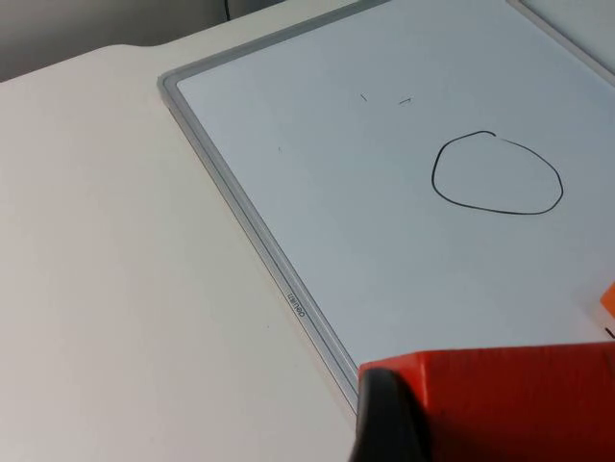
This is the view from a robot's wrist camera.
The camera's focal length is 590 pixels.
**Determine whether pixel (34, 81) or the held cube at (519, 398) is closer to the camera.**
held cube at (519, 398)

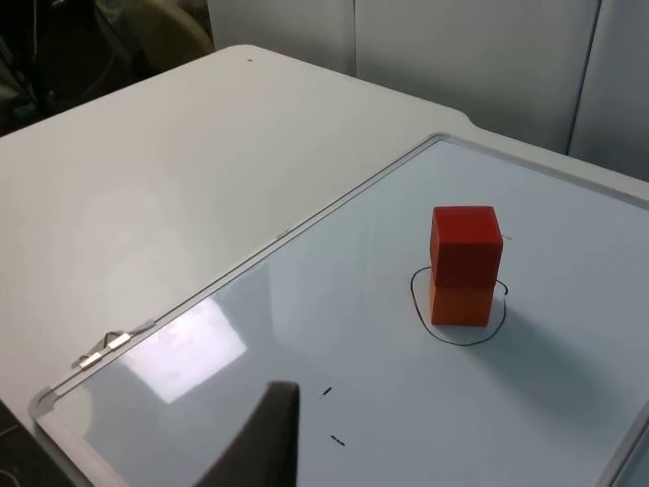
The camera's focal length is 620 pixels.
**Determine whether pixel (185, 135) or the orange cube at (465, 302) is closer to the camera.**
orange cube at (465, 302)

